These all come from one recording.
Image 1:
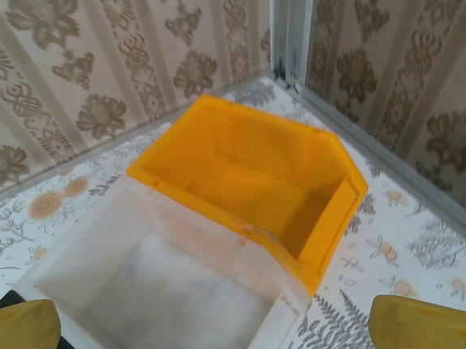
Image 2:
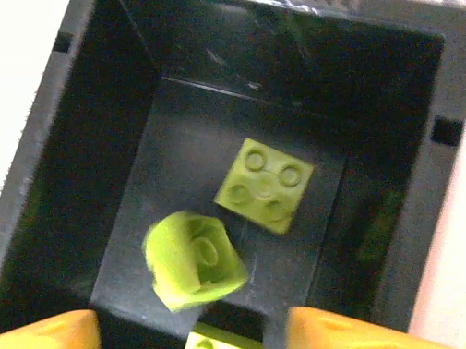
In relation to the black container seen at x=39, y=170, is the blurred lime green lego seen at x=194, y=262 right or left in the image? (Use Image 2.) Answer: right
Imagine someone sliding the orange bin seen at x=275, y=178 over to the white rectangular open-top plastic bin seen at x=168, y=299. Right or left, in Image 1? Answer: left
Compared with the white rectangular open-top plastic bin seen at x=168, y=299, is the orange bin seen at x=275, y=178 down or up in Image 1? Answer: up
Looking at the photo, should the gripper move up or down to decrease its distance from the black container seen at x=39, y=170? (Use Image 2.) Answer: up
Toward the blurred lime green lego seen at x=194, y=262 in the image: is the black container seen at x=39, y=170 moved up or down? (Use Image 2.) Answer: down
